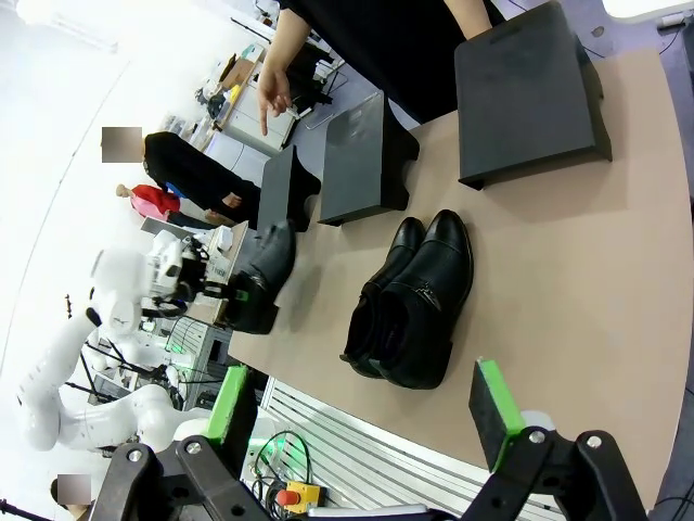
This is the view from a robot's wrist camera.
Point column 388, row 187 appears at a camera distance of 27.7 in.
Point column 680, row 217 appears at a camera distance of 12.3 in.
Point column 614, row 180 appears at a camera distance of 15.6 in.
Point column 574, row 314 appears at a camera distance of 15.5 in.
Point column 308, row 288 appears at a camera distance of 36.4 in.
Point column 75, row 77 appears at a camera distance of 145.8 in.
